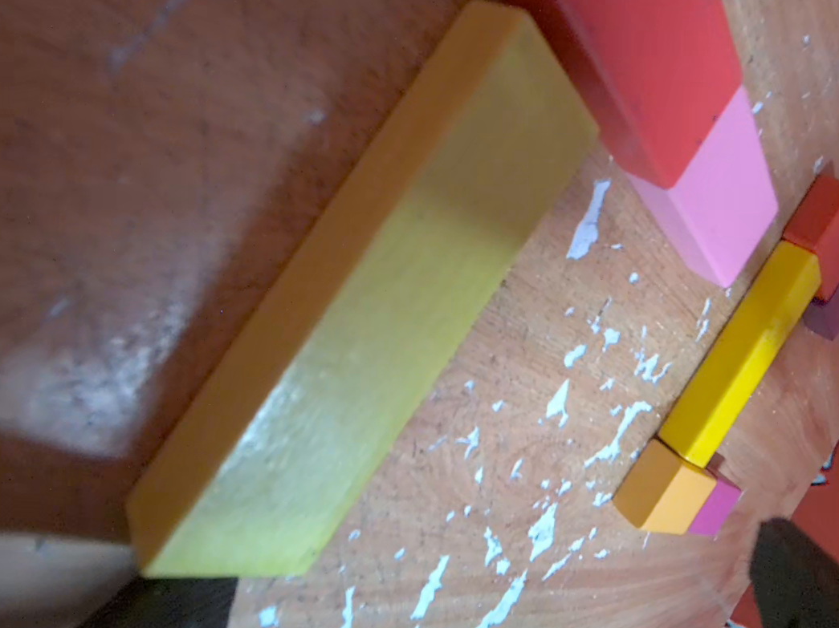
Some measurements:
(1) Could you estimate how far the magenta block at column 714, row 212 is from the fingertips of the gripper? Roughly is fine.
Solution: 4 inches
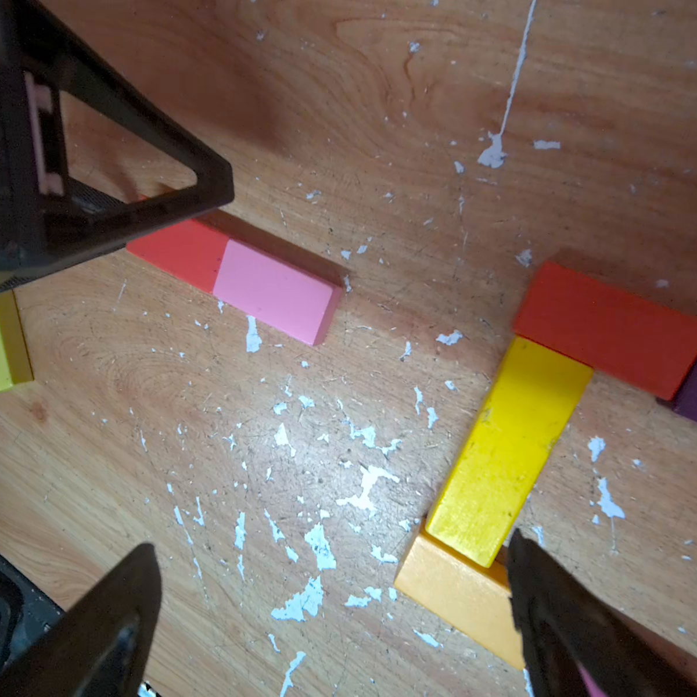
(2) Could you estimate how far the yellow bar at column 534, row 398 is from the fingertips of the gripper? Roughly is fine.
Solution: 4 inches
